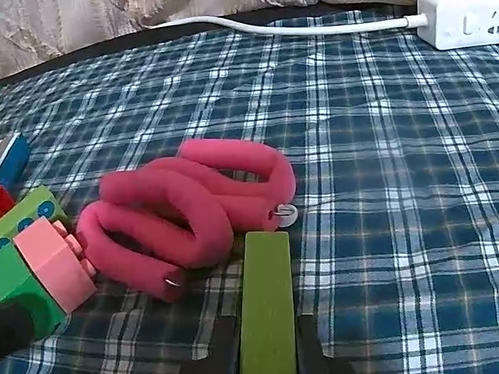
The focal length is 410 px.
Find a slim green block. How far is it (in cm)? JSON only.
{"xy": [266, 312], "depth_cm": 11.5}
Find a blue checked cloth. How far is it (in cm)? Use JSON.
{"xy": [490, 202], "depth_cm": 17.1}
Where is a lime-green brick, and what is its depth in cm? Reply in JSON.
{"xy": [39, 202], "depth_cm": 18.0}
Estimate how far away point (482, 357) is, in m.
0.124
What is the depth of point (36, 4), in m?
0.377
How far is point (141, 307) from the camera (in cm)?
16.3
